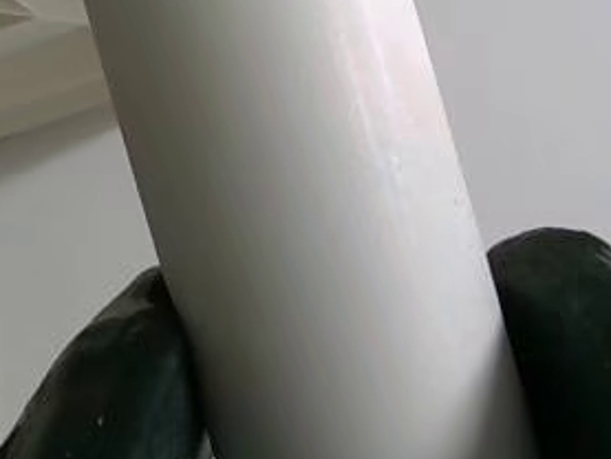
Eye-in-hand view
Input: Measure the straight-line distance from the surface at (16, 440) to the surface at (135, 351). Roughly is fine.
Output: Looks like 1 cm.
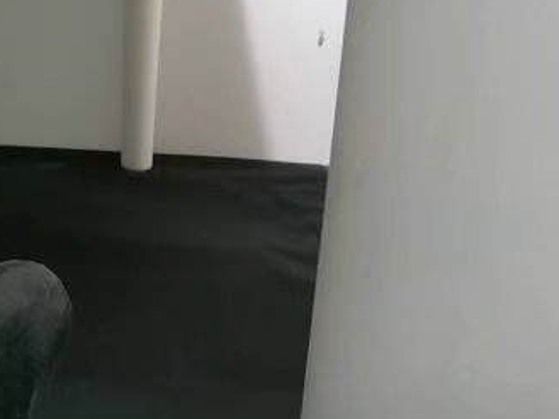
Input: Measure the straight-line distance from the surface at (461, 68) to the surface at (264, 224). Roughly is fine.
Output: Looks like 41 cm.
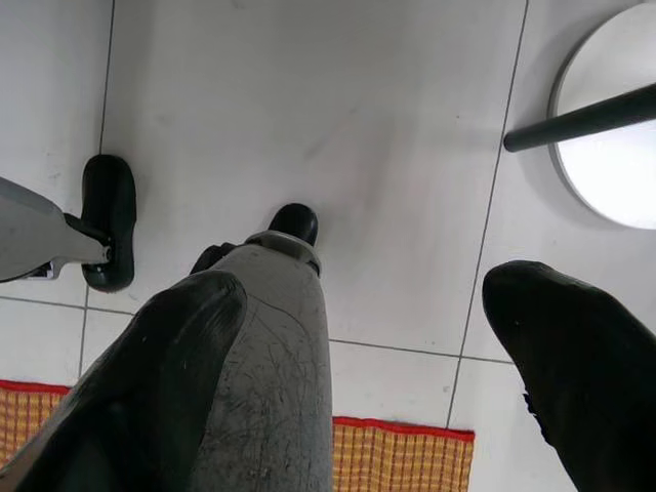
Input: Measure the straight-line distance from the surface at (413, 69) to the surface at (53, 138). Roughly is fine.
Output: Looks like 49 cm.
